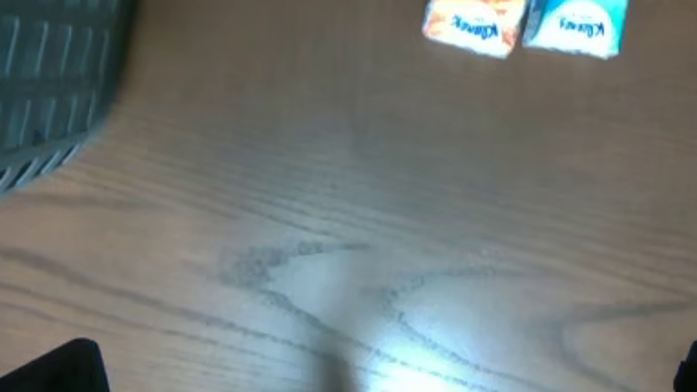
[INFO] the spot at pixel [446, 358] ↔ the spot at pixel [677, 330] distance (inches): 6
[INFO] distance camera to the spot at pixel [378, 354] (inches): 16
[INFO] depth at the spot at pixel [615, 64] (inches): 14
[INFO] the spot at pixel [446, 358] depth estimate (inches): 16
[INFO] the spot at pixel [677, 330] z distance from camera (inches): 15
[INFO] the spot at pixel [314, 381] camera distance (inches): 16
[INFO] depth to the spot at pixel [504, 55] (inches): 14
